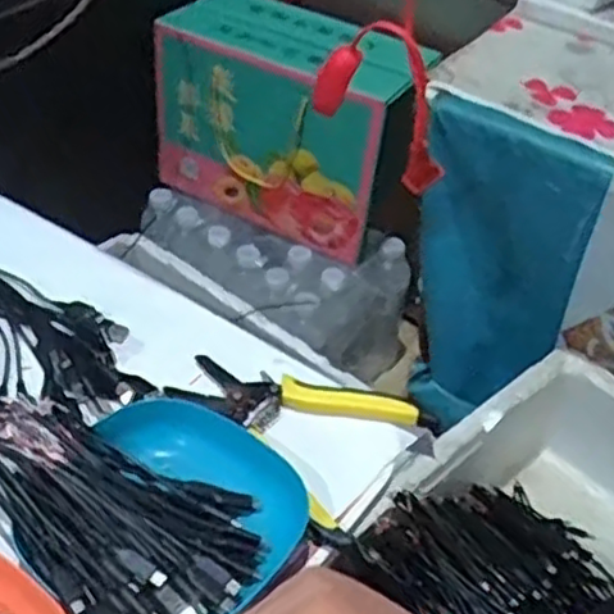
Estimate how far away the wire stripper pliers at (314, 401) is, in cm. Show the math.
Edges: (163, 389), (419, 420)
Physical span parallel to the image plane ≈ 16.2 cm
Span in the image = √((419 − 163)² + (420 − 389)²) = 258 px
Focal length ≈ 840 px
Depth = focal length × physical span / span in the image = 840 × 16.2 / 258 = 52.7 cm
